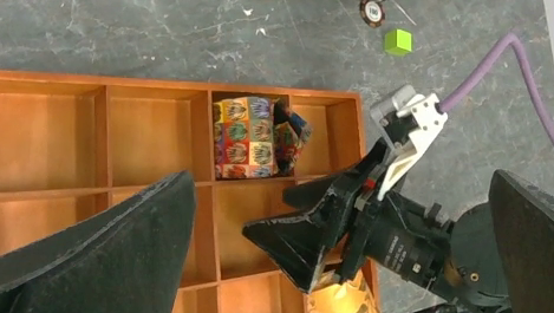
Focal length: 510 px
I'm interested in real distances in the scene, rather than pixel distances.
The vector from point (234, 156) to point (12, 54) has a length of 194 mm.
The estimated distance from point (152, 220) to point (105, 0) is 405 mm.
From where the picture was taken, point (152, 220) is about 122 mm away.
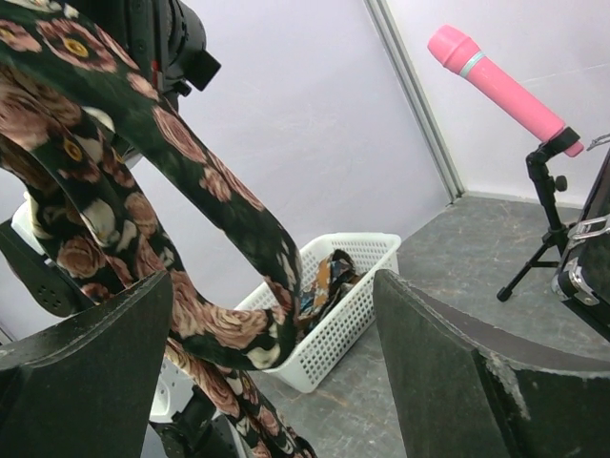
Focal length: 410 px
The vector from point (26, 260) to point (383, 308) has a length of 445 mm.
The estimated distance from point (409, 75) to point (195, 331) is 917 mm.
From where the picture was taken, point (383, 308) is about 136 mm away.
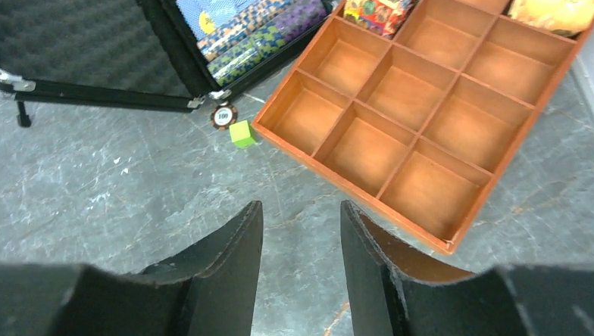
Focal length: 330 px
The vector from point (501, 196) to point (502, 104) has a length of 100 mm.
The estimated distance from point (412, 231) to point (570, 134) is 213 mm.
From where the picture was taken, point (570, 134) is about 351 mm away.
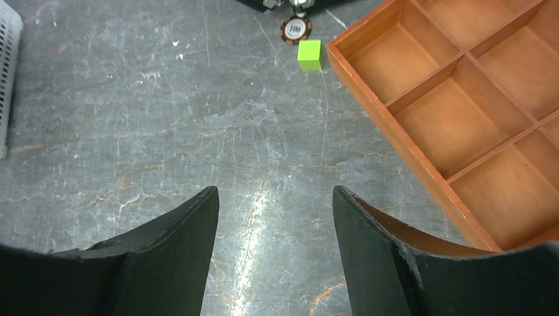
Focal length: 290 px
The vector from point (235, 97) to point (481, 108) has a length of 270 mm.
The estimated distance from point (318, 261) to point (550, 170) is 222 mm.
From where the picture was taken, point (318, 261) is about 300 mm away.
